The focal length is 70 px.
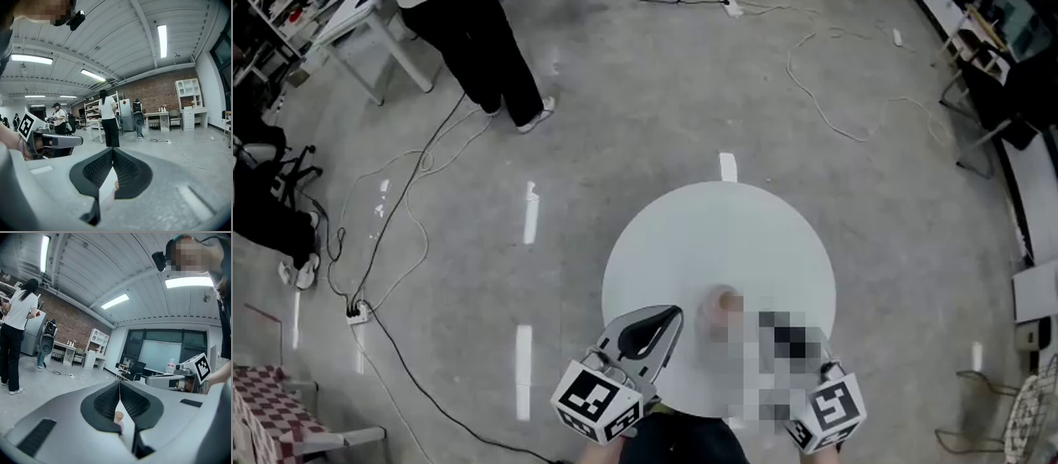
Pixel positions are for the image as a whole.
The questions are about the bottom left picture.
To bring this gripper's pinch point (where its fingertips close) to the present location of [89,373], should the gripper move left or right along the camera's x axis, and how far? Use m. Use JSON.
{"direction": "left", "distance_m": 0.986}

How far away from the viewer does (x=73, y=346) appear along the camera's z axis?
289.6 centimetres

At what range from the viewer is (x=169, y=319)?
6.740 ft

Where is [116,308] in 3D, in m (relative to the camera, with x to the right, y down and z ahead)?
(0.036, -1.755, 2.705)

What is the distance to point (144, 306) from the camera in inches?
82.66

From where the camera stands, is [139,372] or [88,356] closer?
[139,372]

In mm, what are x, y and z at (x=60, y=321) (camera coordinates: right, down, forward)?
(-2340, -1125, 2346)

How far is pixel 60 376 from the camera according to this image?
1396 millimetres

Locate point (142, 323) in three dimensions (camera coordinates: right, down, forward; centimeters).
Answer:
(119.0, -116.4, 285.5)

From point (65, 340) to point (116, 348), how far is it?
246.5 cm

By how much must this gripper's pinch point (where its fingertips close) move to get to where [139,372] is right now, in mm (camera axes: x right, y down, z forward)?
(737, 722, 1923)

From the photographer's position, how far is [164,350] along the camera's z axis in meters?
2.34

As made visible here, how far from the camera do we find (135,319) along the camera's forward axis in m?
3.06

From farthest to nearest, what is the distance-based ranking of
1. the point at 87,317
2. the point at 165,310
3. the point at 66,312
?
the point at 87,317, the point at 66,312, the point at 165,310

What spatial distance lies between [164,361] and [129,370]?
1500 mm

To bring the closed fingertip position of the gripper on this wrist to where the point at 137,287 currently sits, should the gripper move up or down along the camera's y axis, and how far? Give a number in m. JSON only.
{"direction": "up", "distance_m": 1.761}

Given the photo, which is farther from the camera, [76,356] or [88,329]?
[88,329]

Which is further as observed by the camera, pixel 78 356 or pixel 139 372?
pixel 78 356

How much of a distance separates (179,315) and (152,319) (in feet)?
3.57

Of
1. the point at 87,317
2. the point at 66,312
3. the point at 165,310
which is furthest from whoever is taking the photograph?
the point at 87,317

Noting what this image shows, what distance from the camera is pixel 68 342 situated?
8.744 feet

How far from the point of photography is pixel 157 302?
1.71m

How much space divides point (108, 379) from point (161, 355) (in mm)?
2251

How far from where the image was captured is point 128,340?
3600 mm

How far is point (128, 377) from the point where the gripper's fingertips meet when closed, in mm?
1978

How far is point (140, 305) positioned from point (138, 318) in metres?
0.80

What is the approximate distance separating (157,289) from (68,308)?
3412mm
